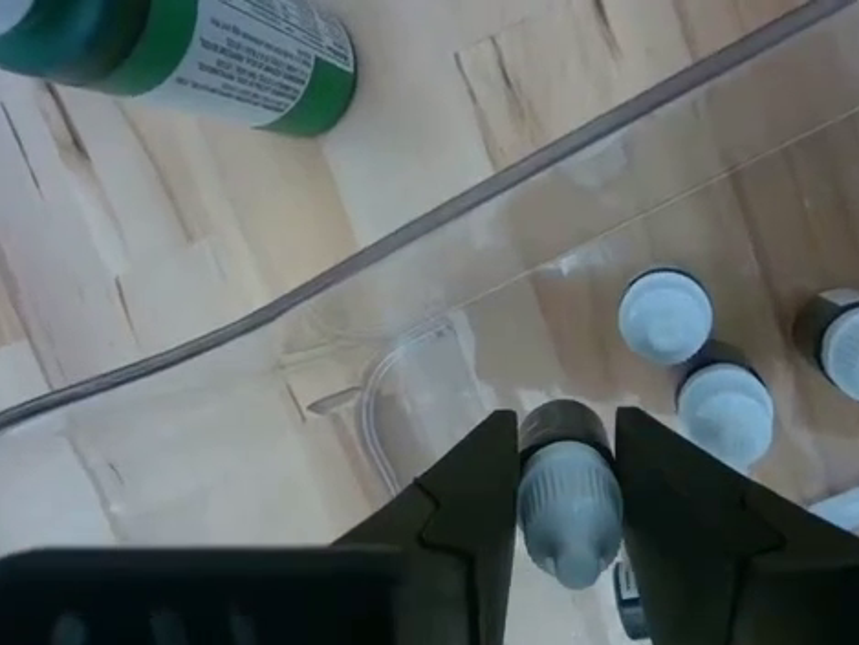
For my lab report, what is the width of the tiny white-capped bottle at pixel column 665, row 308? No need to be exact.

2 cm

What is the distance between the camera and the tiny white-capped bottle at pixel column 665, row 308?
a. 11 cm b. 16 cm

a.

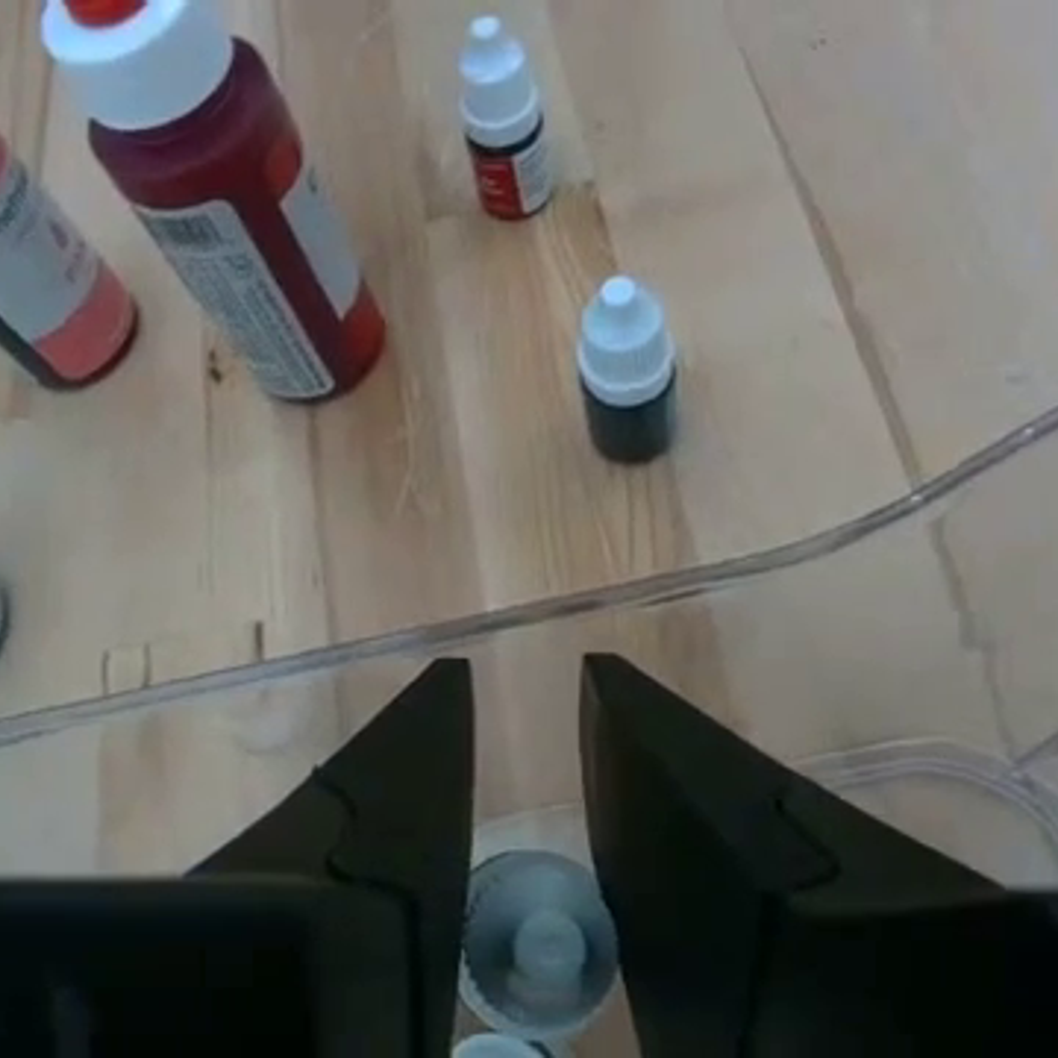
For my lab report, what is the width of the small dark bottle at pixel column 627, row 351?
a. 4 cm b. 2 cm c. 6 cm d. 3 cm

b.

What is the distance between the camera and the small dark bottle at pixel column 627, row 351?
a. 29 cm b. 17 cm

b.

